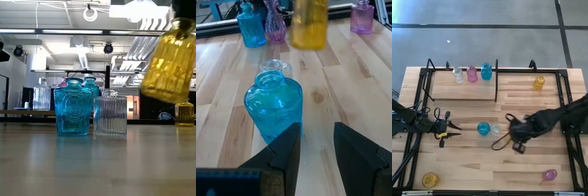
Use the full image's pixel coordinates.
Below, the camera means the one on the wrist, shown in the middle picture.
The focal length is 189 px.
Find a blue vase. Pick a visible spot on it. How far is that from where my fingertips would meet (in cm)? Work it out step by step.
Where the fingertips would meet: at (319, 131), depth ~ 11.0 cm
Blue vase: at (273, 106), depth ~ 20.5 cm
Ahead = object depth - fingertip depth = 20.5 - 11.0 = 9.5 cm
Right of the fingertips ~ -4.1 cm
Down from the fingertips ~ -1.1 cm
Total distance = sqrt(ahead**2 + right**2 + down**2) = sqrt(9.5**2 + (-4.1)**2 + (-1.1)**2) = 10.4 cm
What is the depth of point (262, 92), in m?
0.208
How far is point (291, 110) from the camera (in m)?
0.214
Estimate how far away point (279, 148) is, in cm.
7.1
